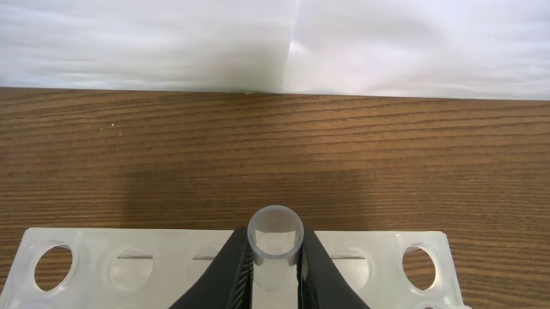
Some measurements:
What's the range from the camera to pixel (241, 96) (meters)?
~0.259m.

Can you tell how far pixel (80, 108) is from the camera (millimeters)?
~243mm.

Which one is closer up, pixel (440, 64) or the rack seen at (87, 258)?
The rack seen at (87, 258).

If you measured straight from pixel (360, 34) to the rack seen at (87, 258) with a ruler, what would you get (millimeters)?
~212mm.

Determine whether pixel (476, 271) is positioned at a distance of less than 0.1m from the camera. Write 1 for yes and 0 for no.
0

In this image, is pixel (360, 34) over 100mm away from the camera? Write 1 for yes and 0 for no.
1

